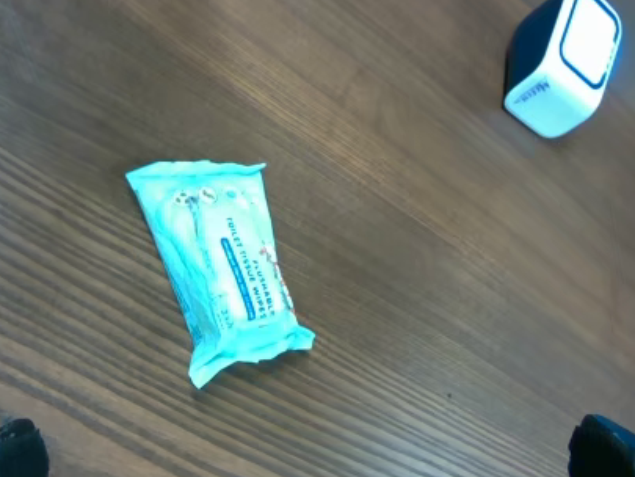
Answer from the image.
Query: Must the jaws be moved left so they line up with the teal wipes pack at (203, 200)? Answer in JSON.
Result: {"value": true}
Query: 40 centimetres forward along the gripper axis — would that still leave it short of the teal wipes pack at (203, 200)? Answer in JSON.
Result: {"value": false}
